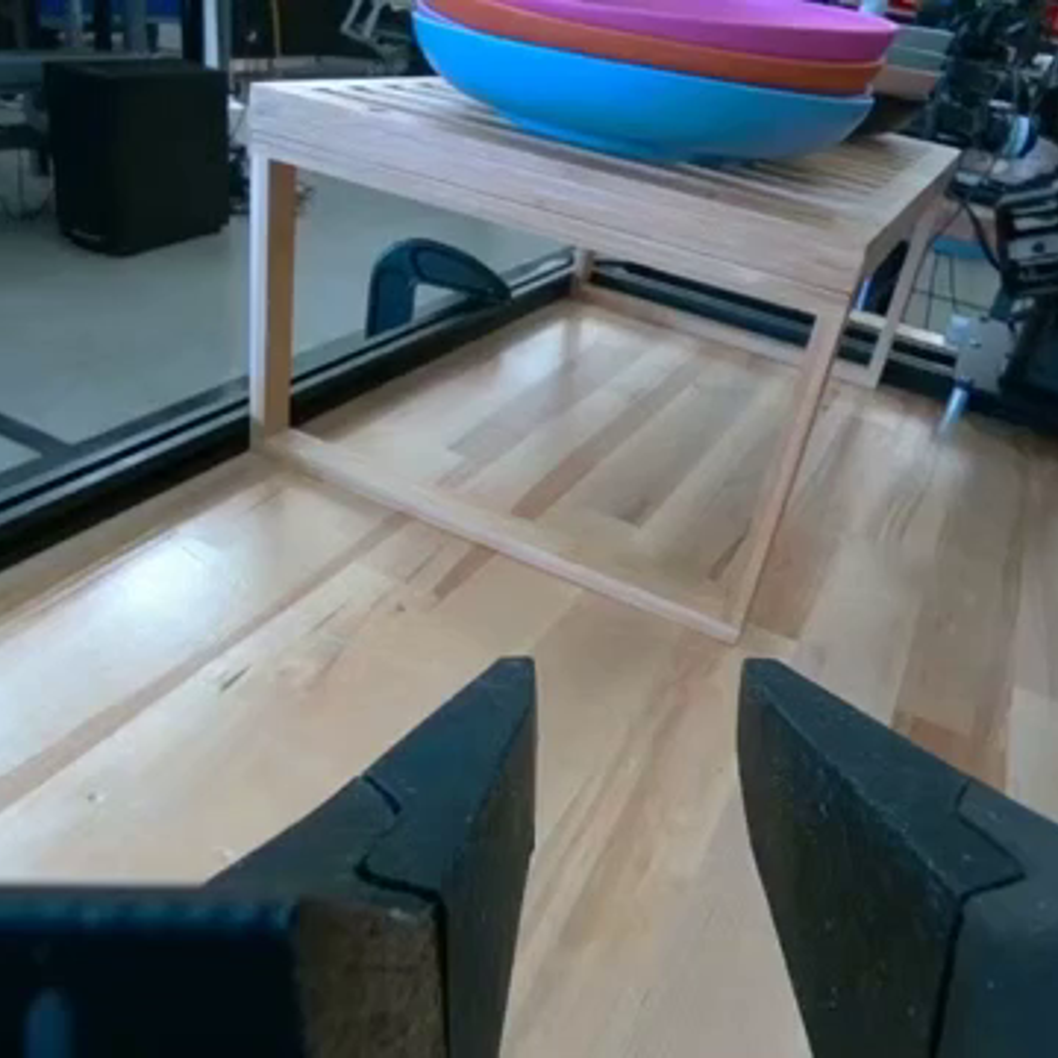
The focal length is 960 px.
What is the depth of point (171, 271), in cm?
315.9
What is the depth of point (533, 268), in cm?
76.3
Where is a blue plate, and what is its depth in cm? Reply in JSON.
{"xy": [639, 113], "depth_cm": 33.6}
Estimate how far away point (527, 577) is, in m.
0.417
